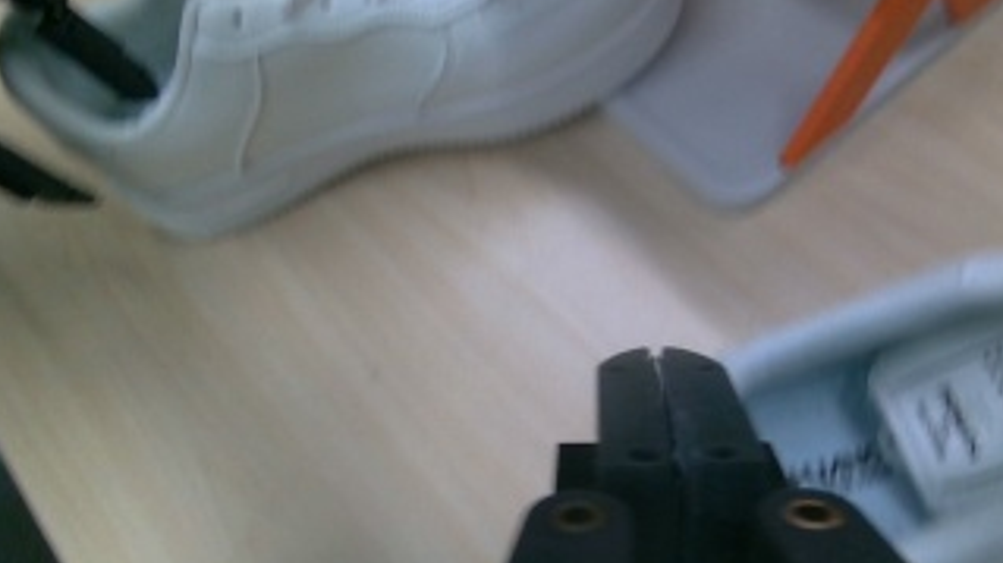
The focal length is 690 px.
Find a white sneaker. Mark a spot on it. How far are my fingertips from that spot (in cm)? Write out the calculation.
Where the fingertips would meet: at (650, 404), depth: about 11.2 cm
White sneaker: at (315, 77), depth: about 26.7 cm
Forward = object depth - fingertip depth = 26.7 - 11.2 = 15.5 cm
Right of the fingertips: about -11.9 cm
Down from the fingertips: about -11.9 cm
Distance = sqrt(forward^2 + right^2 + down^2) = sqrt(15.5^2 + (-11.9)^2 + (-11.9)^2) = 22.9 cm
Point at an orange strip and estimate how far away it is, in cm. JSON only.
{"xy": [891, 23], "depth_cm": 23.9}
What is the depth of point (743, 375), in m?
0.200
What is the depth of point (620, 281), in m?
0.297
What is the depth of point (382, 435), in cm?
28.9
